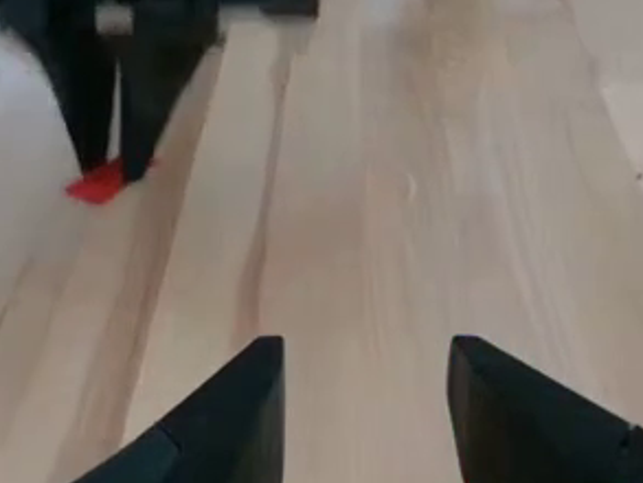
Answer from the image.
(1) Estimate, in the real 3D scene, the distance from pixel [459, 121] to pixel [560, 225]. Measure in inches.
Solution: About 3.8 inches
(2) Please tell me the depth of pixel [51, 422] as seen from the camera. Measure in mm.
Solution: About 281 millimeters
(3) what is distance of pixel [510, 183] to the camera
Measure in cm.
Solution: About 37.0 centimeters
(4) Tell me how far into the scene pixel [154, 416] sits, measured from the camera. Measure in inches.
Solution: About 11.1 inches
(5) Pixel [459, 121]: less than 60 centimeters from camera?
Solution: Yep
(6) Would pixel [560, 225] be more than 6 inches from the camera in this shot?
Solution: Yep
